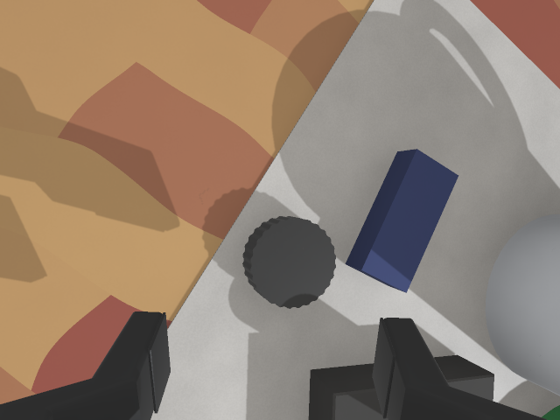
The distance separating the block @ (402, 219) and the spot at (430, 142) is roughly 45 mm.
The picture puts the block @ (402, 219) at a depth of 190 mm.
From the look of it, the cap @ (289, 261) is 177 mm from the camera.
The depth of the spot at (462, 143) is 216 mm.
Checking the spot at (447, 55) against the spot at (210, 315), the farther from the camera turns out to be the spot at (447, 55).
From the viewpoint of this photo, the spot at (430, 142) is 211 mm away.
